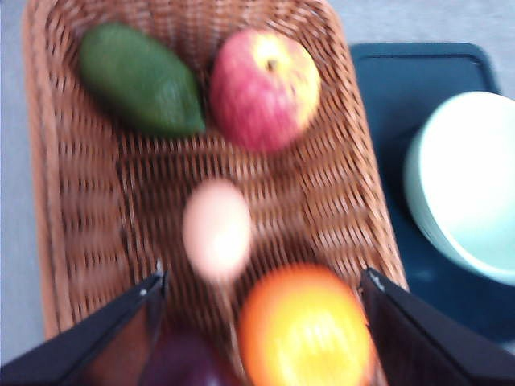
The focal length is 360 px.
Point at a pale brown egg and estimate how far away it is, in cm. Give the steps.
Location: (216, 229)
Opposite edges: (183, 233), (252, 233)
Apparent size = 252 - 183 = 69 px
Real size ~ 4.3 cm
Distance from the camera = focal length * real size / apparent size = 360 * 4.3 / 69 = 22.4 cm
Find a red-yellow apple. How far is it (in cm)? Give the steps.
Location: (265, 89)
Opposite edges: (245, 148), (283, 36)
Apparent size = sqrt((283 - 245)**2 + (148 - 36)**2) = 118 px
Real size ~ 7.4 cm
Distance from the camera = focal length * real size / apparent size = 360 * 7.4 / 118 = 22.6 cm
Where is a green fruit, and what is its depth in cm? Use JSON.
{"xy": [141, 80], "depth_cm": 21.2}
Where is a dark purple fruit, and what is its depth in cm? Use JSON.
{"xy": [181, 363], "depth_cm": 18.1}
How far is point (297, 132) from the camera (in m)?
0.237
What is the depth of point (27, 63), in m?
0.198
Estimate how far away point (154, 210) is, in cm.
25.0
